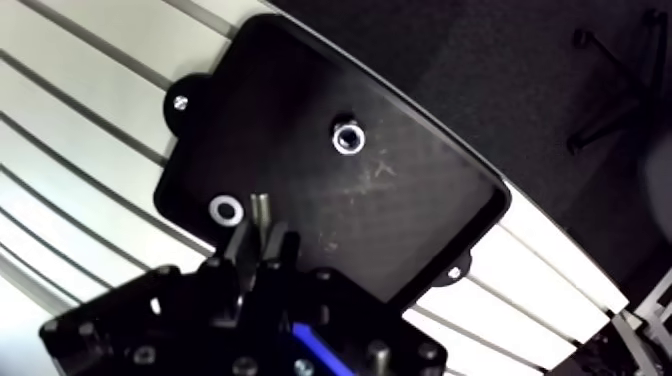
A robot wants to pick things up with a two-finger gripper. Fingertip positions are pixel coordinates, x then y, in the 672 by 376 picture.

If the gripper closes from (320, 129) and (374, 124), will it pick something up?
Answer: Yes

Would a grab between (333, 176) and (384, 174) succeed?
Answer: No

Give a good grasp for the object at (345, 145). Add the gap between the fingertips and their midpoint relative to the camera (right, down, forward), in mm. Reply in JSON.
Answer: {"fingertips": [[316, 134], [380, 129]], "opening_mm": 38, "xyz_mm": [10, -40, 227]}

